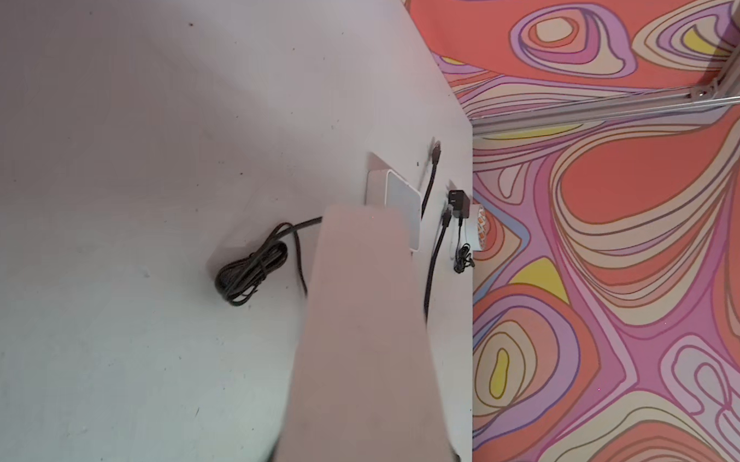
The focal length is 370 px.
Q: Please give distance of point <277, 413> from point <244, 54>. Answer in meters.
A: Close to 0.227 m.
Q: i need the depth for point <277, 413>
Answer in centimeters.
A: About 26.0 cm.
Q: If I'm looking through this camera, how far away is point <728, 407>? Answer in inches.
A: That's 25.2 in.
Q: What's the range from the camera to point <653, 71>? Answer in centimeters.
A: It's 66.9 cm away.
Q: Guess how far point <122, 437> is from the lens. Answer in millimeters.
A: Roughly 170 mm from the viewpoint.
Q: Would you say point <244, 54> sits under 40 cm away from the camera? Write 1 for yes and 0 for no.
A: 1
